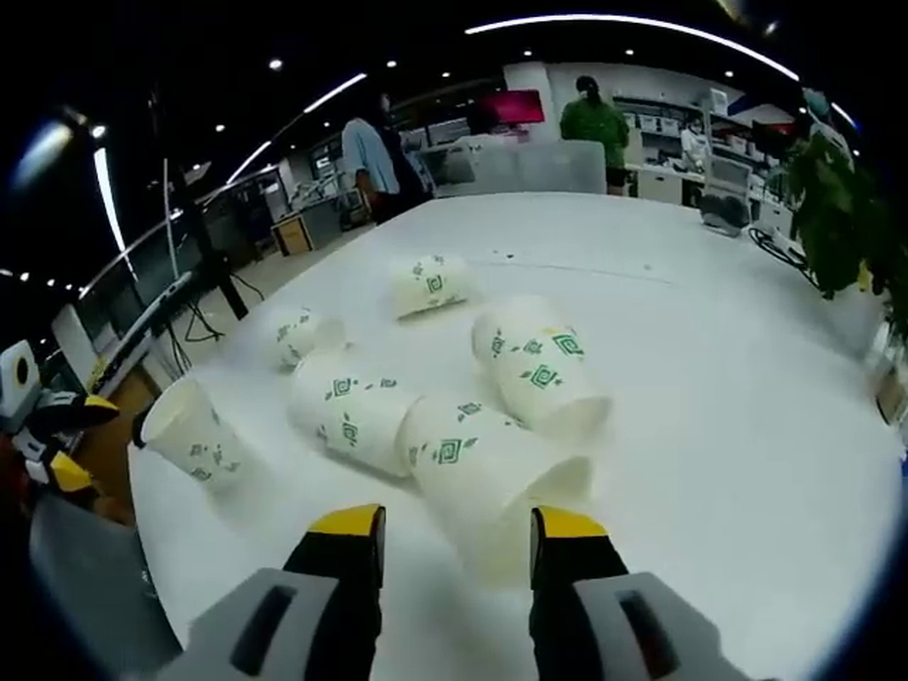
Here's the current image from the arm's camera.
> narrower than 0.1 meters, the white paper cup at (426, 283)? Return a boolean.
true
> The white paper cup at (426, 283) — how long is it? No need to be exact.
approx. 0.08 meters
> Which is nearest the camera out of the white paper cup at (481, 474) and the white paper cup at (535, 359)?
the white paper cup at (481, 474)
